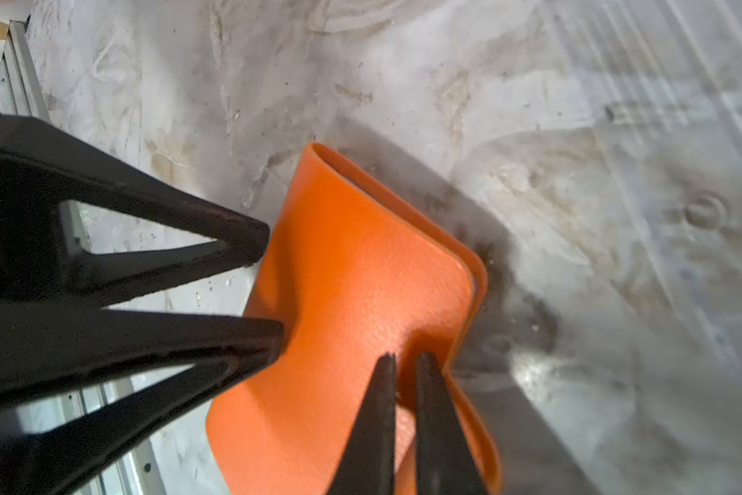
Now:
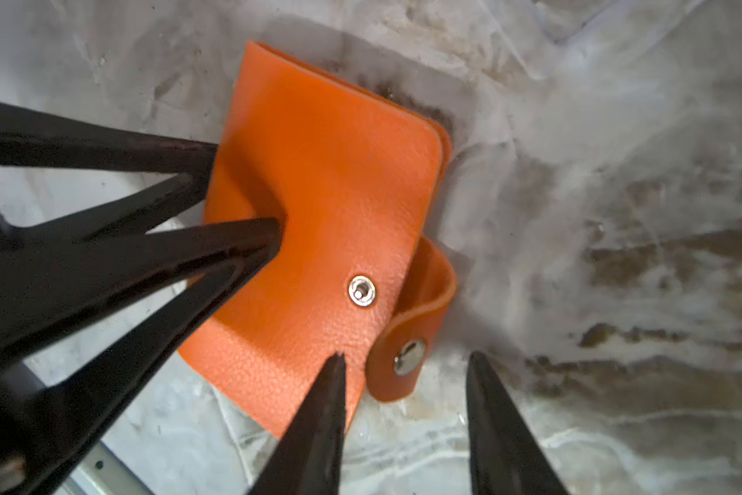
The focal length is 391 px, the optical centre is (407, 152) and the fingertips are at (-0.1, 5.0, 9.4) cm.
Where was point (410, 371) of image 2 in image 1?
out of view
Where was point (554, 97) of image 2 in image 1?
[708, 361]
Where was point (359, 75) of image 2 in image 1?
[459, 224]
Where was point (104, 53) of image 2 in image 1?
[239, 109]
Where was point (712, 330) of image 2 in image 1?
out of view
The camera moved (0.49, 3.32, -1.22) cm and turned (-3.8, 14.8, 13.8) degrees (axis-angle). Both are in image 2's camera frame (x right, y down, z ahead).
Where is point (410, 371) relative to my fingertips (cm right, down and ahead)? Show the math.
In image 1: out of view, so can't triangulate
Estimated depth: about 11.0 cm
Right of the camera: about 0.1 cm
Down from the camera: about 5.8 cm
Offset = (right, down, depth) - fingertips = (0.1, 5.8, 11.0) - (-0.1, 5.0, 9.4) = (0.2, 0.8, 1.6) cm
Would the fingertips close on that exact spot? maybe
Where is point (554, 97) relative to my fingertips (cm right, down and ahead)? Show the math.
In image 1: (708, 361)
Lens distortion: small, but non-square pixels can throw off triangulation
Estimated depth: about 10.2 cm
Right of the camera = (x - centre x) * depth / focal length = (554 - 407) * 10.2 / 391 = 3.8 cm
Down from the camera = (y - centre y) * depth / focal length = (97 - 152) * 10.2 / 391 = -1.4 cm
Offset = (right, down, depth) - fingertips = (3.8, -1.4, 10.2) - (-0.1, 5.0, 9.4) = (3.9, -6.4, 0.8) cm
Would the fingertips close on that exact spot? no
